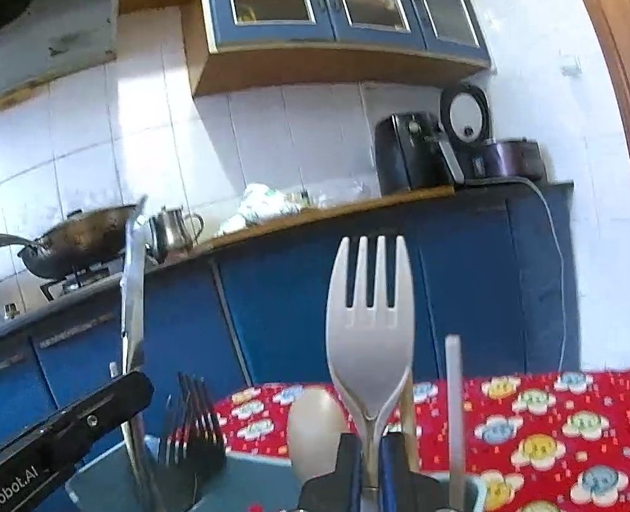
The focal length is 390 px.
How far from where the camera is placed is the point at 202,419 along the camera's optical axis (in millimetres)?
148

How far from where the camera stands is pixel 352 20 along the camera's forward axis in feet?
3.601

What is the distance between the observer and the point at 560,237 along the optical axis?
120.6 cm

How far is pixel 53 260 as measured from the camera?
730 millimetres

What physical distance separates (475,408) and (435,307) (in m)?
0.655

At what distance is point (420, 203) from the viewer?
36.63 inches

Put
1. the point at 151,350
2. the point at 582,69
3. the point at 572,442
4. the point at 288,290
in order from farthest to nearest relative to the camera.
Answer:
1. the point at 582,69
2. the point at 288,290
3. the point at 151,350
4. the point at 572,442

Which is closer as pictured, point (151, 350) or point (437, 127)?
point (151, 350)

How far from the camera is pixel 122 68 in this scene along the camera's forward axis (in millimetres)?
1103

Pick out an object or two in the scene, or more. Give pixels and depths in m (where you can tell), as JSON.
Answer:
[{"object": "straw", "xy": [453, 419]}, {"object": "pale spoon", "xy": [316, 432], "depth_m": 0.126}, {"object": "white plastic fork", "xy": [370, 323], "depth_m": 0.132}]

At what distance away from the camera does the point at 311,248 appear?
80.3cm

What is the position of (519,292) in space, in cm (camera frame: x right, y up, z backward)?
(62.8, -9.3, -109.4)

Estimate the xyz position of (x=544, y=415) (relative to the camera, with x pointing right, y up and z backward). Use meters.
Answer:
(0.187, -0.124, -0.261)

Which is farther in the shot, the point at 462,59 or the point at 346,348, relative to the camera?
the point at 462,59

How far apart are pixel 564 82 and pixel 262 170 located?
1.125m

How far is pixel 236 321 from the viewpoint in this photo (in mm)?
731

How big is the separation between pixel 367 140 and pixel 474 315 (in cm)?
79.9

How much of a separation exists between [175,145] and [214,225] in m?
0.299
